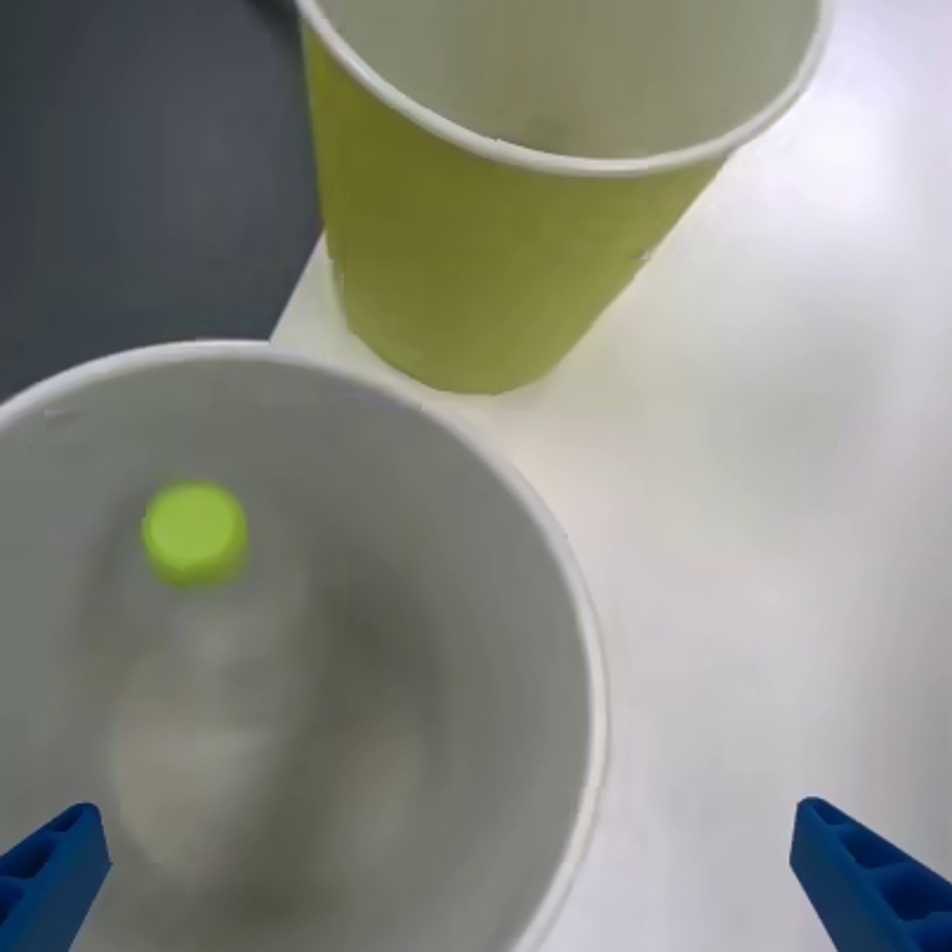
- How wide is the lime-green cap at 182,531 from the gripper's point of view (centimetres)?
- 3.3 centimetres
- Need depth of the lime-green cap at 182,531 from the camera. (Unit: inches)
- 11.9 inches
